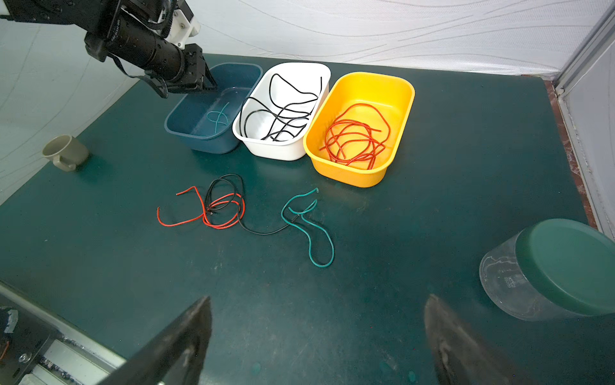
> Which way must you shift to be aligned with the green-lidded jar: left or right?
right
> Is the green lid on the left or right of the gripper as seen in the photo?
right
> What's the approach-axis offset to the green lid from the fingertips?
9.2 cm
> How far left or right should I steer the arm to line up with the blue tub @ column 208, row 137?
21.3 cm to the left
> How far must the end effector move forward until its tips are level with the green-lidded jar?
8.1 cm
> Give the along-axis distance from the fingertip plane to the blue tub.
36.2 cm
